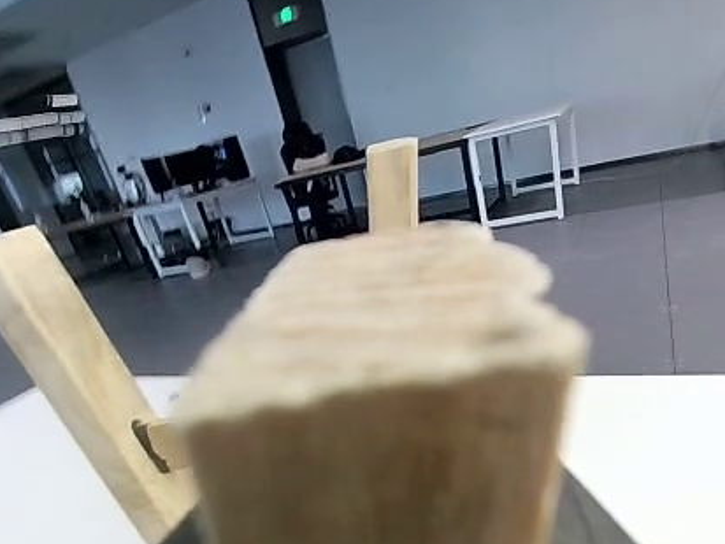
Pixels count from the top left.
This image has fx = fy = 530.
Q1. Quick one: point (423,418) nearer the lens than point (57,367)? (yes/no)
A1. Yes

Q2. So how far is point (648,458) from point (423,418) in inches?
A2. 12.4 inches

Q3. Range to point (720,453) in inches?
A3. 11.0 inches

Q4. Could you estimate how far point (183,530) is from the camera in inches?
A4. 2.8 inches

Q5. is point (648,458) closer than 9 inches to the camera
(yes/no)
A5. No

